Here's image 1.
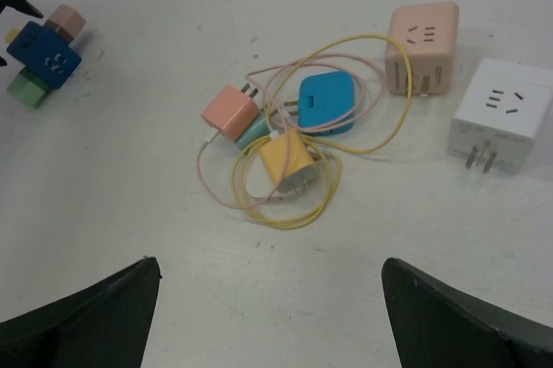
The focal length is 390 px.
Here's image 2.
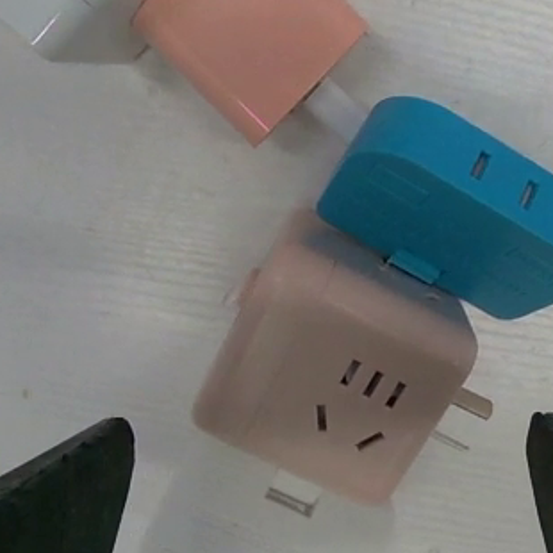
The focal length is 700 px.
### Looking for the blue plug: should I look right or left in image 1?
Left

